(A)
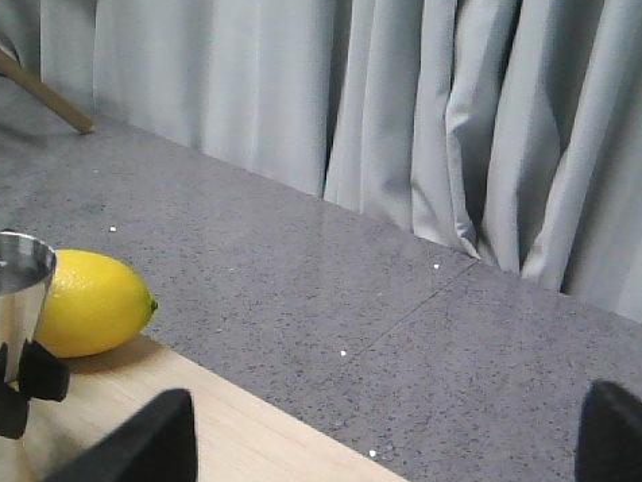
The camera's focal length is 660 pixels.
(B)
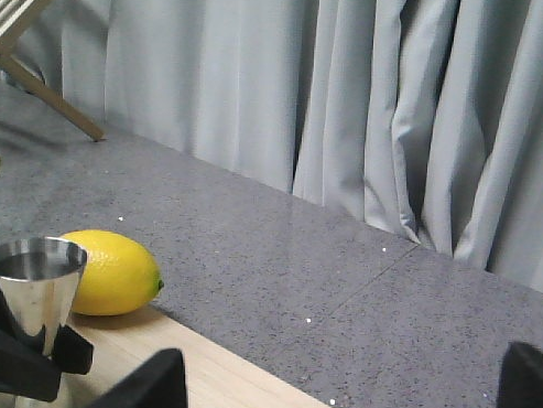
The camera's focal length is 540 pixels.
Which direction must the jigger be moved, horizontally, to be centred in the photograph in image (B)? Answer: right
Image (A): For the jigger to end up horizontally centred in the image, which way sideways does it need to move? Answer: right
